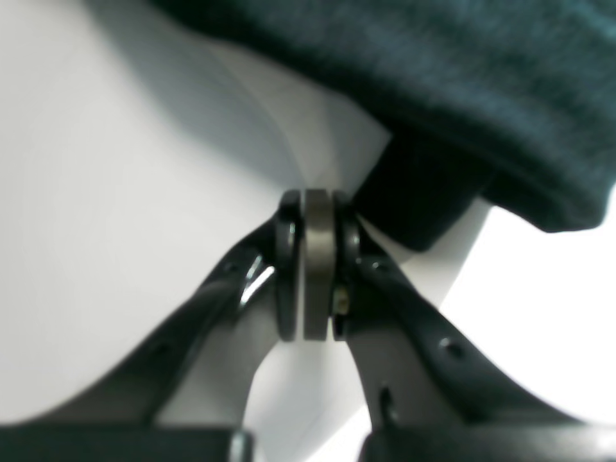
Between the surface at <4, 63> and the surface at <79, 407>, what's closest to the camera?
surface at <79, 407>

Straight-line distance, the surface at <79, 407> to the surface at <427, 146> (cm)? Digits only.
10.6

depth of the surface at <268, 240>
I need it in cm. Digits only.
9.5

